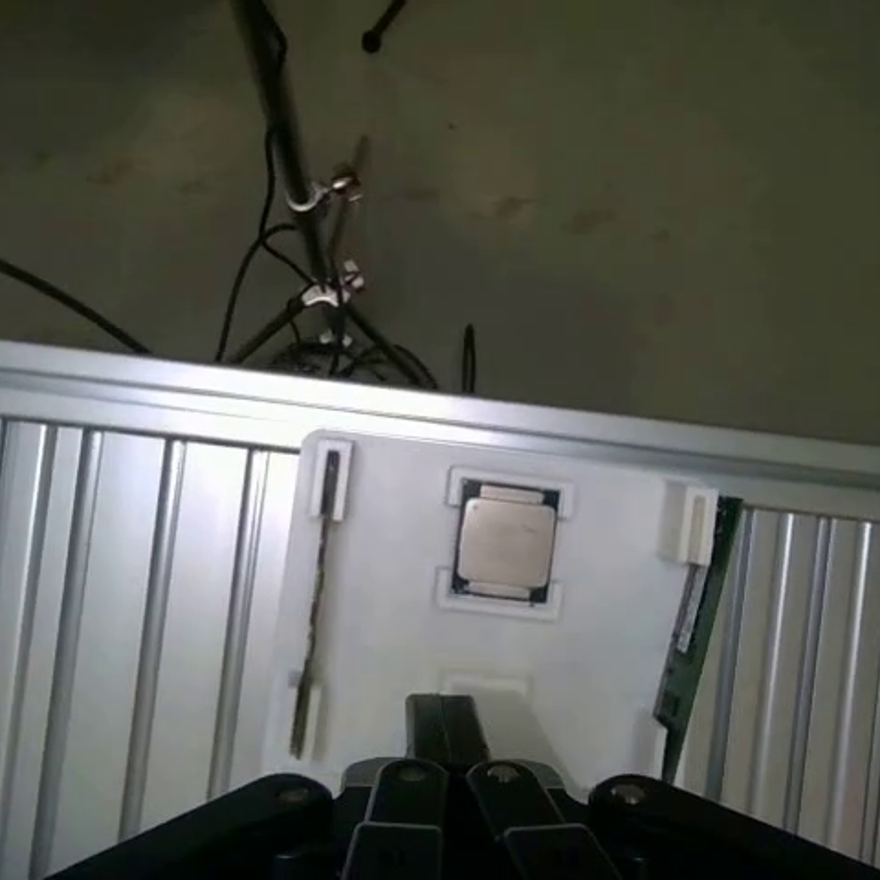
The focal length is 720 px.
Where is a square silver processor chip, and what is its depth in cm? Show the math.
Position in the image: (510, 521)
Opposite edges: (499, 596), (512, 487)
Apparent size = √((512 - 499)² + (596 - 487)²) = 110 px
True size ≈ 5.0 cm
Depth = focal length × true size / apparent size = 720 × 5.0 / 110 = 32.7 cm
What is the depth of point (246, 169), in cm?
121.3
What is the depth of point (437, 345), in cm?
119.9
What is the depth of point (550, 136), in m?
1.24
